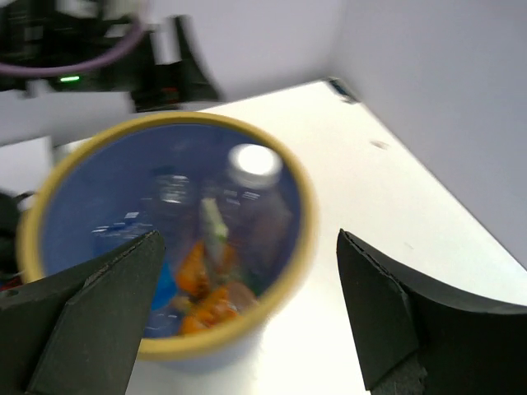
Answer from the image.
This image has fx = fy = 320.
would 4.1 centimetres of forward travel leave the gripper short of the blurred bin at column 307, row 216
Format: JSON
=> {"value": true}
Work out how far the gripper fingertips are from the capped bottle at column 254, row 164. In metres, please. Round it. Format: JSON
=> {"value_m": 0.15}
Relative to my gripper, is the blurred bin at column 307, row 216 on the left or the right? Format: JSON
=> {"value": "right"}
